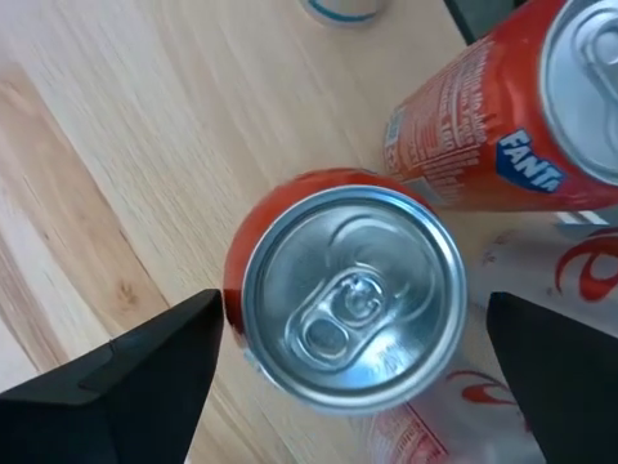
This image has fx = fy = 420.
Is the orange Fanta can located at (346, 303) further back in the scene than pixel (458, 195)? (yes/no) no
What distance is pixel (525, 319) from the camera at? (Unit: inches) 3
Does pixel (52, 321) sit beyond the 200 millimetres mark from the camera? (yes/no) yes
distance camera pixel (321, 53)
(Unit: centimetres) 21
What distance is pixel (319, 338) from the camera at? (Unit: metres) 0.10
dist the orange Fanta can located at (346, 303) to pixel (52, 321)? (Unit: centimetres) 22
